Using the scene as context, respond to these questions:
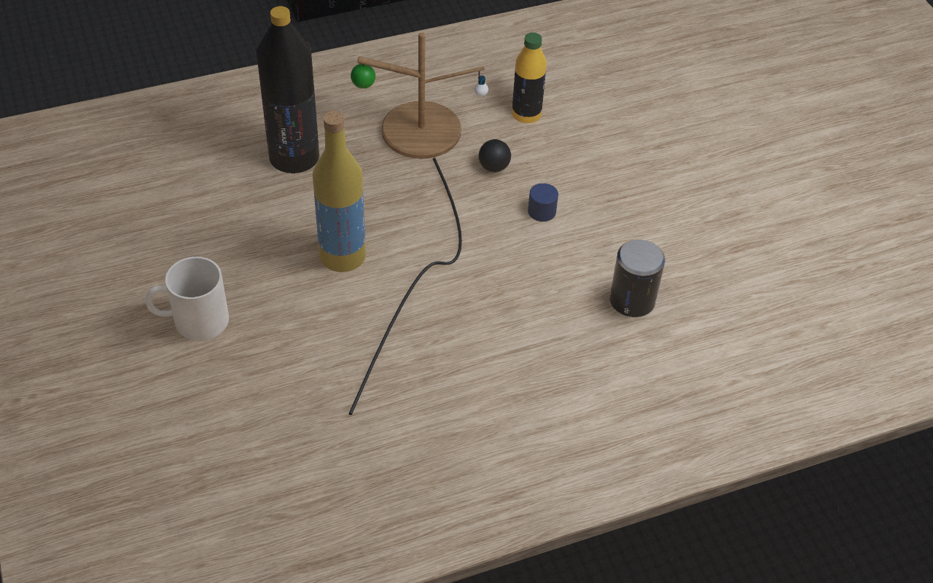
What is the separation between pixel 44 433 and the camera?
1873 mm

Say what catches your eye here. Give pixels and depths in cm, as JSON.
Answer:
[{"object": "bulb", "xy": [481, 87], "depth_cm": 221.6}, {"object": "ball", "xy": [494, 155], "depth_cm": 220.3}]

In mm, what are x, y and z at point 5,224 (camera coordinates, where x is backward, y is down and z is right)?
(-2133, -112, -763)

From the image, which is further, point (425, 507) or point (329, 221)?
point (329, 221)

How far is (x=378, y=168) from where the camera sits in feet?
7.358

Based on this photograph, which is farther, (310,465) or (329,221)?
(329,221)

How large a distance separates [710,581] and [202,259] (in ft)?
4.306

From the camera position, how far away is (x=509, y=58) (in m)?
2.443

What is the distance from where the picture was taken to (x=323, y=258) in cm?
208.3

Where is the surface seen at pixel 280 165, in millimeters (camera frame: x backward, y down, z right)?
(-2220, -218, -321)

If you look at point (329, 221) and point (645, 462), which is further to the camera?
point (329, 221)

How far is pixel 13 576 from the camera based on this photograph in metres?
1.726

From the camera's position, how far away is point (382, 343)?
1991 mm

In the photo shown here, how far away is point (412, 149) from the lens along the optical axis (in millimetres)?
2256

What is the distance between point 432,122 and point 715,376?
0.698 meters

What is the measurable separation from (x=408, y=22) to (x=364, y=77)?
5.485 ft

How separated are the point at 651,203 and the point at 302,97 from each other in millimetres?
616

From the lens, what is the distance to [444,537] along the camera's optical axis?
5.851 feet
